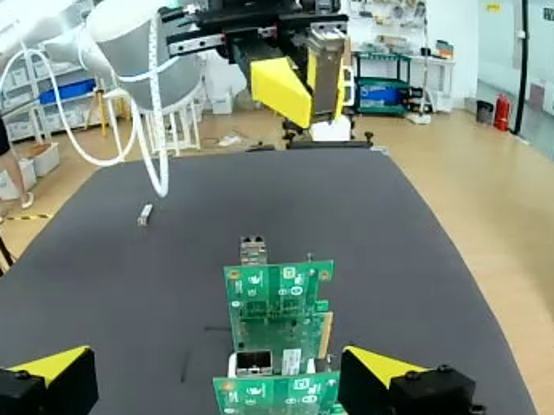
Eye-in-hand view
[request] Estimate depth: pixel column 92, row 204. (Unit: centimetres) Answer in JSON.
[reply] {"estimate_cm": 59.0}
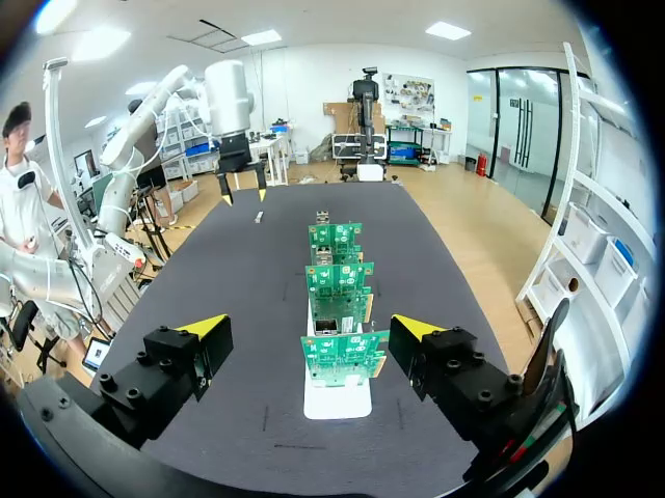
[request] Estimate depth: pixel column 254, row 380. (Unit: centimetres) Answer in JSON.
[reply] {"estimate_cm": 23.8}
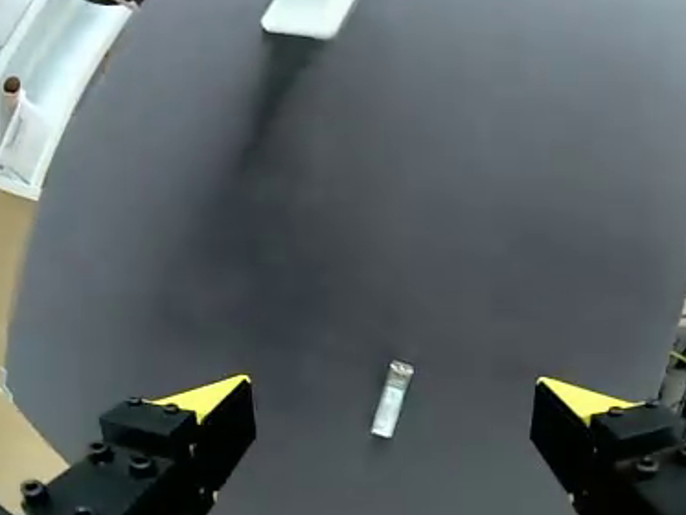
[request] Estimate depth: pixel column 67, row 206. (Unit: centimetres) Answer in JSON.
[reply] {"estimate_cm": 35.7}
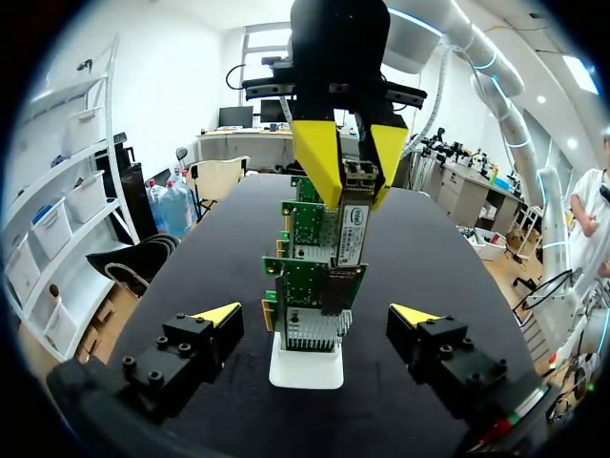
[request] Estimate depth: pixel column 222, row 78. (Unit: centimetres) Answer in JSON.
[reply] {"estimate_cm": 227.1}
